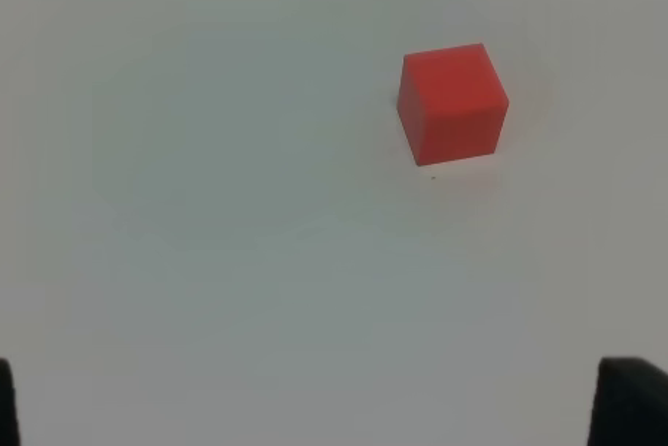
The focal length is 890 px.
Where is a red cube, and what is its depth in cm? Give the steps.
Position in the image: (453, 101)
Opposite edges: (443, 48), (462, 159)
Size in the image = sqrt((462 - 443)**2 + (159 - 48)**2) = 113 px
Real size ~ 5.6 cm
Distance from the camera = focal length * real size / size in the image = 890 * 5.6 / 113 = 44.1 cm
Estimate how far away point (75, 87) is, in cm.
50.2
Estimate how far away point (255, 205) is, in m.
0.438
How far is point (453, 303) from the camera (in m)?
0.396
